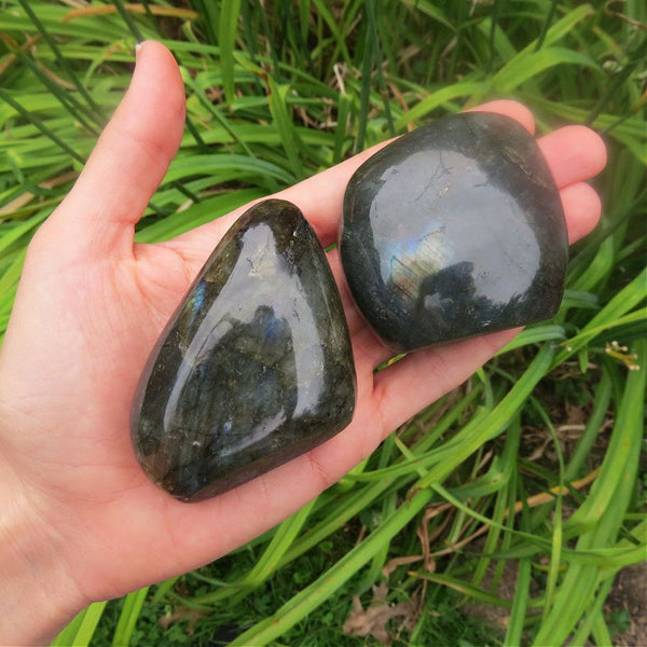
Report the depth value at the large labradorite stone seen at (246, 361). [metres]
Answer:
~0.264 m
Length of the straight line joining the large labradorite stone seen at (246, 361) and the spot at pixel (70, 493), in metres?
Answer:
~0.064 m
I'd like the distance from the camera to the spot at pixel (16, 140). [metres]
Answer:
~0.350 m
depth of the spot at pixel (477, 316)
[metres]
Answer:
~0.273 m
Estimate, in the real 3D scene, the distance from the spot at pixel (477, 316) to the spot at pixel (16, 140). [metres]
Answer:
~0.177 m
